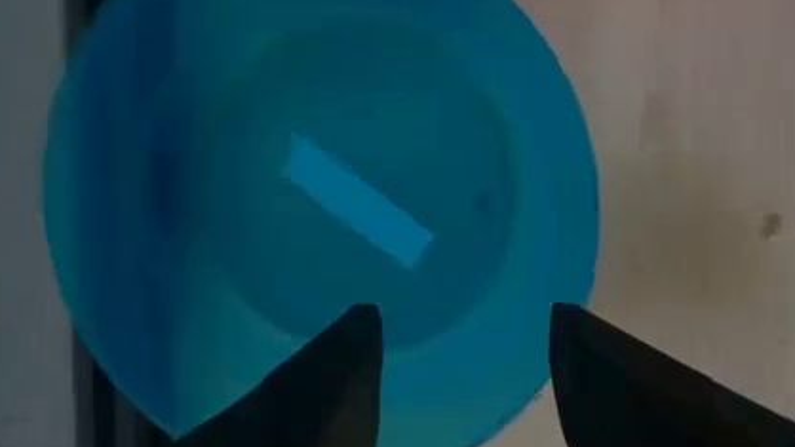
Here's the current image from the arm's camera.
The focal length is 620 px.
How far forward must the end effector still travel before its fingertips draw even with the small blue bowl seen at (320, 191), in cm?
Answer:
5.1cm
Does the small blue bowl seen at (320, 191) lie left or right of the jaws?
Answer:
left
